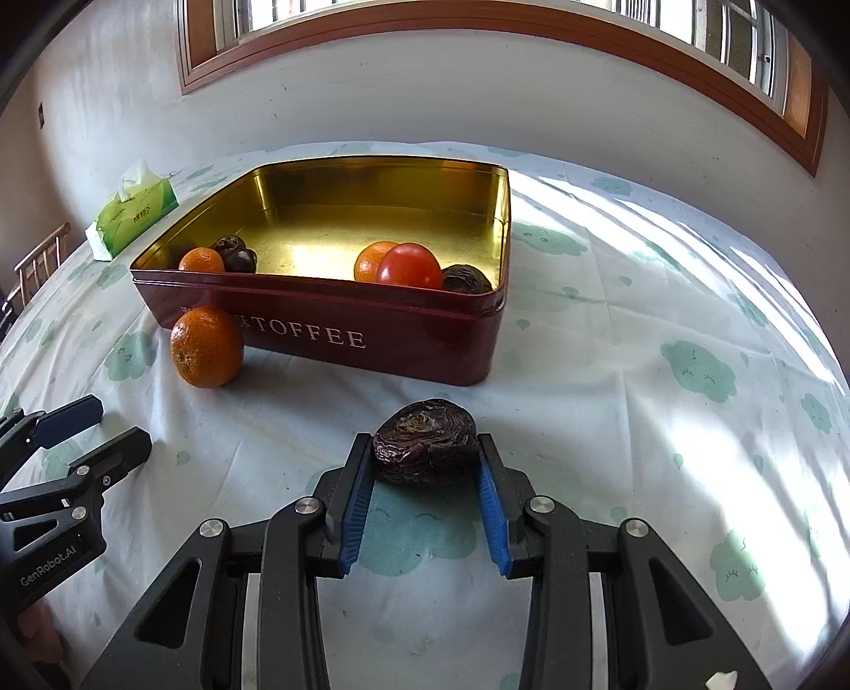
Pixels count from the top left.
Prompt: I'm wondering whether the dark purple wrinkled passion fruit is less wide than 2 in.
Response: Yep

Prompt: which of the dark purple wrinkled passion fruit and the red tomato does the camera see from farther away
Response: Between the dark purple wrinkled passion fruit and the red tomato, the more distant from the lens is the red tomato.

